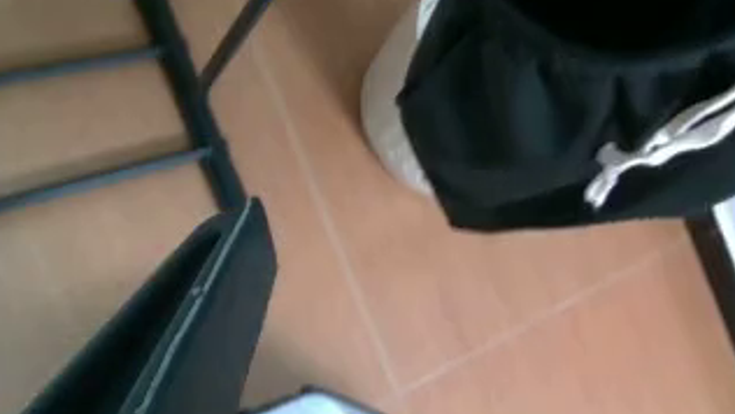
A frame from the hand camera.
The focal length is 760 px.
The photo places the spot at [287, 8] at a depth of 1.35 meters.
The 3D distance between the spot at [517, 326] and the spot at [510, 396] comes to 0.13 meters.
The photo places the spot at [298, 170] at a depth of 1.28 meters.
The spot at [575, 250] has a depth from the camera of 1.46 meters.
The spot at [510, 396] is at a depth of 1.31 meters.
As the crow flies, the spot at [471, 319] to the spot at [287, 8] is 0.62 meters.
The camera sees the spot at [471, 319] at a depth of 1.32 meters.
